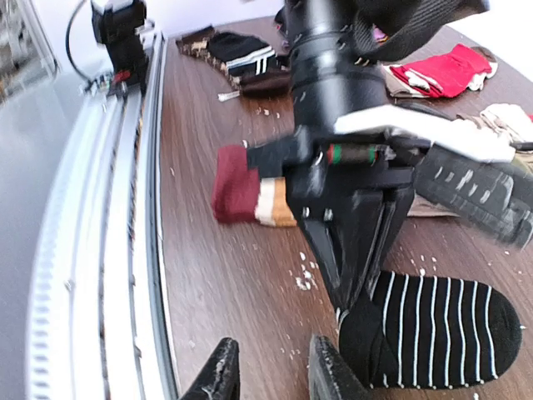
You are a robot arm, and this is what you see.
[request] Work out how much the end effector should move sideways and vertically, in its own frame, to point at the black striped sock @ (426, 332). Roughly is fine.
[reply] Right: 99mm and down: 52mm.
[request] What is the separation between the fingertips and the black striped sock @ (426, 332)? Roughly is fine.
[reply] 119mm.
